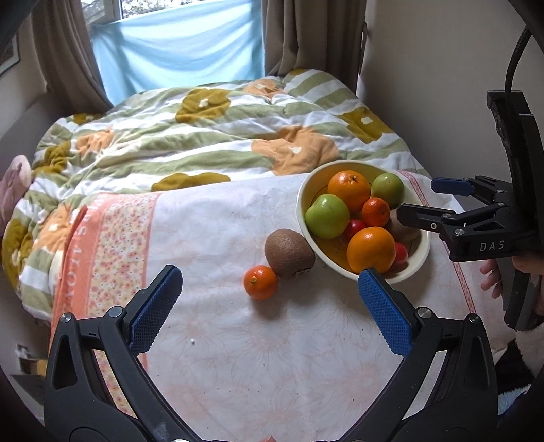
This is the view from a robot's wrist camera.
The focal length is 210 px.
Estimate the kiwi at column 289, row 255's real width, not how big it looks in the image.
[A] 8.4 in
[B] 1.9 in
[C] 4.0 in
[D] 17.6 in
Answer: B
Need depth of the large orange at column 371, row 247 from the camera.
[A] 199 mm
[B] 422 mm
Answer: A
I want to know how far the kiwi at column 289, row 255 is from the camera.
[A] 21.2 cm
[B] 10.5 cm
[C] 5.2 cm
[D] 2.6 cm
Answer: A
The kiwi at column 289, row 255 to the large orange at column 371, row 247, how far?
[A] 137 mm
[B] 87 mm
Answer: B
